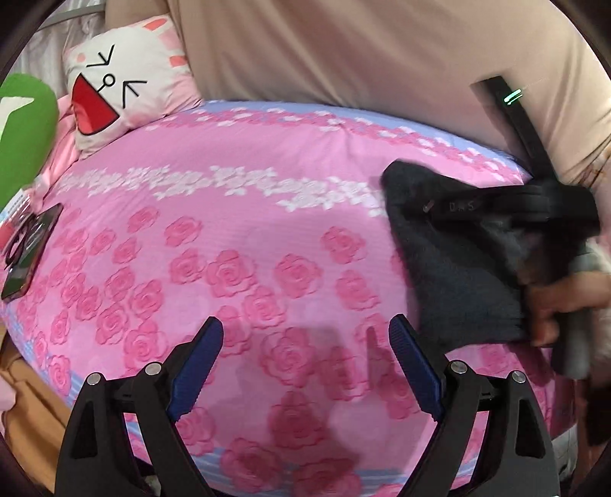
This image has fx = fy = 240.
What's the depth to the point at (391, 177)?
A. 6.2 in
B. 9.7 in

B.

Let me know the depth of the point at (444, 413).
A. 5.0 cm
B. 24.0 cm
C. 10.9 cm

A.

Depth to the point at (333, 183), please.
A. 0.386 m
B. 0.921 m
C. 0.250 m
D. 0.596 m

C.

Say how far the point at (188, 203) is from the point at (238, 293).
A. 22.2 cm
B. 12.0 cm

B.

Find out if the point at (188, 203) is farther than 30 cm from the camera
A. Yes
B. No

B.

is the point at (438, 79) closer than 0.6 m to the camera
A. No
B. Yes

B.

